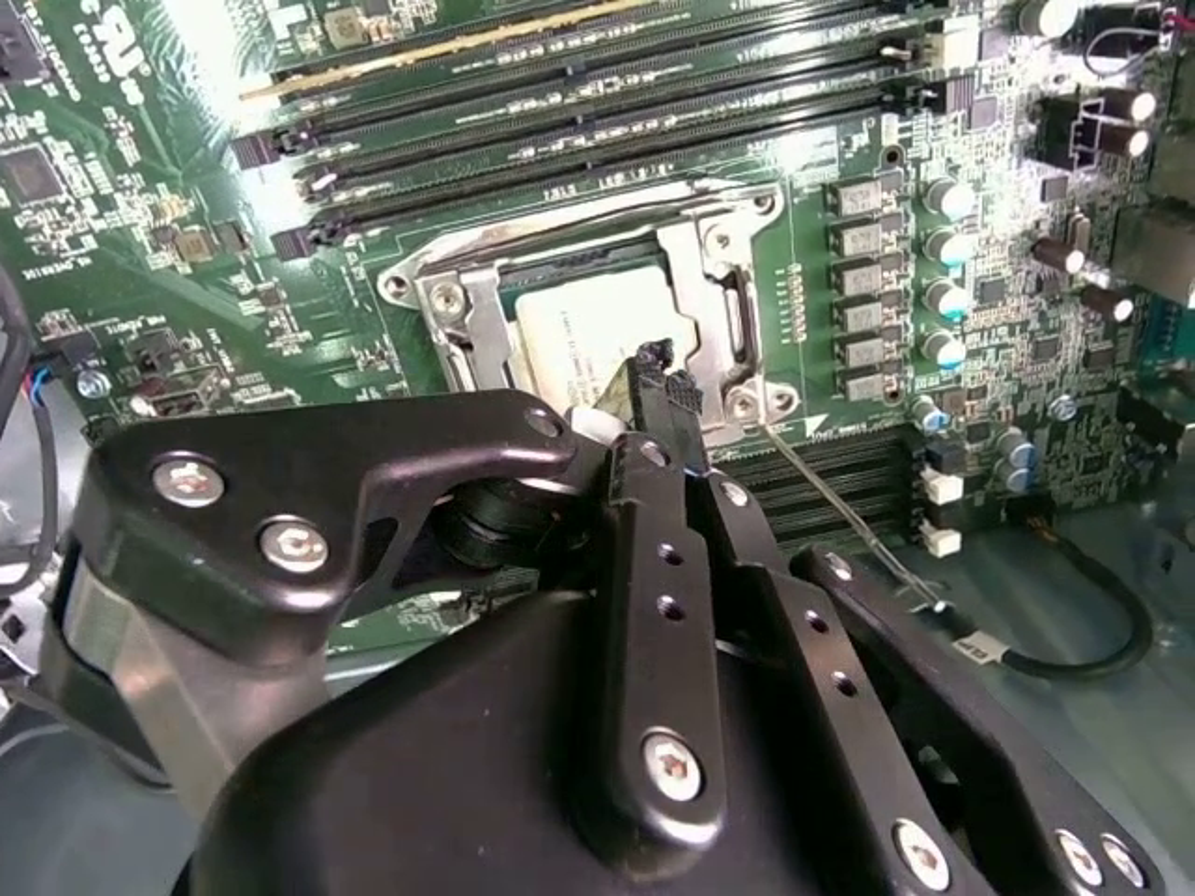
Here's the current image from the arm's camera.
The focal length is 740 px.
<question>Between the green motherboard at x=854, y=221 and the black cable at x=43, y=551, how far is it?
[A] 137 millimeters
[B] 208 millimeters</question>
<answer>B</answer>
